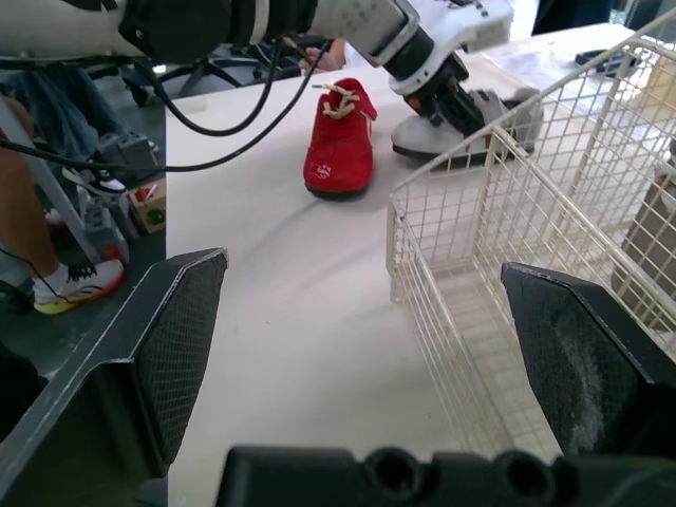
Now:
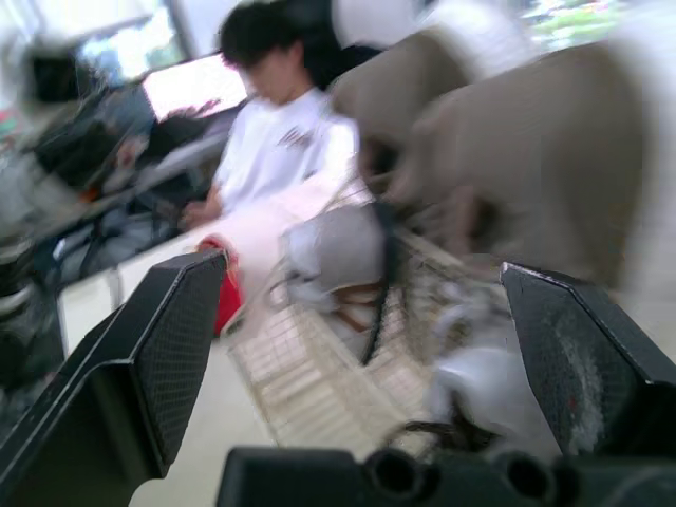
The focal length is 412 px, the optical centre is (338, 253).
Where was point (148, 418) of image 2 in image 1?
on the gripper
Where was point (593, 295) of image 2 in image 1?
on the gripper
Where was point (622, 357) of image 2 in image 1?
on the gripper
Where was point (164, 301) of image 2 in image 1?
on the gripper
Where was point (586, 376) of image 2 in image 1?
on the gripper
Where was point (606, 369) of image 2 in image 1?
on the gripper
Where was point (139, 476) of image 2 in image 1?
on the gripper
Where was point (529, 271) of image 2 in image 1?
on the gripper
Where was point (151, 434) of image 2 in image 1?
on the gripper
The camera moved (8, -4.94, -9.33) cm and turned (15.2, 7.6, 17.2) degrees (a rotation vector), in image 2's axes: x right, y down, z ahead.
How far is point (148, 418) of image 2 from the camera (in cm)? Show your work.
In image 1: it moves with the camera, so can't triangulate
Estimated depth ≈ 6.3 cm
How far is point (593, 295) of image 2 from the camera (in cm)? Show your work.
In image 1: it moves with the camera, so can't triangulate
Estimated depth ≈ 7.3 cm
